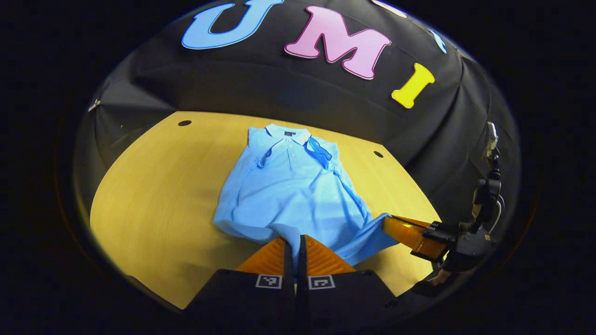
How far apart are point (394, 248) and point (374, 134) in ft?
2.135

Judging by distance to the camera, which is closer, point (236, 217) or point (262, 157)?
point (236, 217)

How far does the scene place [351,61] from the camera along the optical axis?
14.47 inches

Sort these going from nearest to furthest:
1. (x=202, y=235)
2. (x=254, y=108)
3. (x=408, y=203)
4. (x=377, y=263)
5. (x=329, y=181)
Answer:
(x=202, y=235), (x=377, y=263), (x=329, y=181), (x=408, y=203), (x=254, y=108)

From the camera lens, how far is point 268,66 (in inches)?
14.69

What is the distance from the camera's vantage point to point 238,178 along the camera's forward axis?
0.294 metres

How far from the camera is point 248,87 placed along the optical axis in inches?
17.34

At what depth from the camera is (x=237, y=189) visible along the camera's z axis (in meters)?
0.273

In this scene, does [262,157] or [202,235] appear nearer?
[202,235]

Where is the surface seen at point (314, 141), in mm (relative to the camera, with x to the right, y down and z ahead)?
(45, -109, 482)

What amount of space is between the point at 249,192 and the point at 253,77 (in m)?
0.437

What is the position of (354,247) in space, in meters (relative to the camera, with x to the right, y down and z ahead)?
(0.078, 0.128, 0.185)

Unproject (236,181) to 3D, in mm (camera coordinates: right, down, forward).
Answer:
(-131, 24, 288)

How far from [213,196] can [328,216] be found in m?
0.226

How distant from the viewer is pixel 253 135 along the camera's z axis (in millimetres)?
446

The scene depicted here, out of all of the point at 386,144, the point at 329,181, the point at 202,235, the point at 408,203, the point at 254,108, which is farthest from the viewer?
the point at 386,144

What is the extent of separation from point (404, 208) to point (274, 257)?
0.456 m

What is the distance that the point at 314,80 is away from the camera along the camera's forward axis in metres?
0.441

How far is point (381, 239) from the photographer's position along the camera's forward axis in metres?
0.181

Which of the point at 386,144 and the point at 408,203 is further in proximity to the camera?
the point at 386,144

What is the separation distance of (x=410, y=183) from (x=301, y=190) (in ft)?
1.762

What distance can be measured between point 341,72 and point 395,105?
1.085ft

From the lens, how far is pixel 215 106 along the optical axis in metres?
0.495
